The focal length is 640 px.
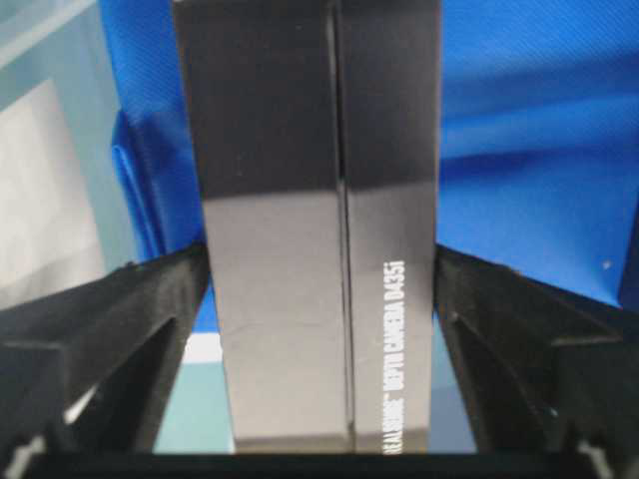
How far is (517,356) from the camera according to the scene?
10.8 cm

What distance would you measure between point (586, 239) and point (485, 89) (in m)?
0.076

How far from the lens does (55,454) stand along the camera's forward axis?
87 millimetres

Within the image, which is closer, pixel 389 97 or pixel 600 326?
pixel 600 326

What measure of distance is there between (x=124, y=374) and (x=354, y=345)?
0.180 feet

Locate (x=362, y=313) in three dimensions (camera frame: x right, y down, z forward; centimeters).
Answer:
(1.3, 1.9, 15.2)

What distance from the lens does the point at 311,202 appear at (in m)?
0.139

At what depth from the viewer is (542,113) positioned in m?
0.218

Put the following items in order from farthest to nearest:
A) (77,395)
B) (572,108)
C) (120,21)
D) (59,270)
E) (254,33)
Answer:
1. (572,108)
2. (120,21)
3. (59,270)
4. (254,33)
5. (77,395)

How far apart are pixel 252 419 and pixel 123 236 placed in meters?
0.074

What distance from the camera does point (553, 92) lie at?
0.214 m

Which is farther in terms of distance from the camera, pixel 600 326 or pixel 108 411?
pixel 108 411

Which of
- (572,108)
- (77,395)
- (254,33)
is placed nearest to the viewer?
(77,395)

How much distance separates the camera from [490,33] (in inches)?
7.79

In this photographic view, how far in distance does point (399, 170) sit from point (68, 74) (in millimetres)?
93

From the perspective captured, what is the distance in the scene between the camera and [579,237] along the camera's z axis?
0.243 metres

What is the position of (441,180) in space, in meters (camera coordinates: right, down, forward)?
(0.048, -0.020, 0.228)

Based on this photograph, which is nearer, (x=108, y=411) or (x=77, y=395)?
(x=77, y=395)

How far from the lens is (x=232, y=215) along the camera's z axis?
0.139m

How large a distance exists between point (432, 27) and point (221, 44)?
41 mm

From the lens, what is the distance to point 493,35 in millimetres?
199

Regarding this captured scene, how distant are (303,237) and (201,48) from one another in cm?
4.6

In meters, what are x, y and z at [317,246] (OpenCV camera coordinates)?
(0.002, 0.003, 0.143)
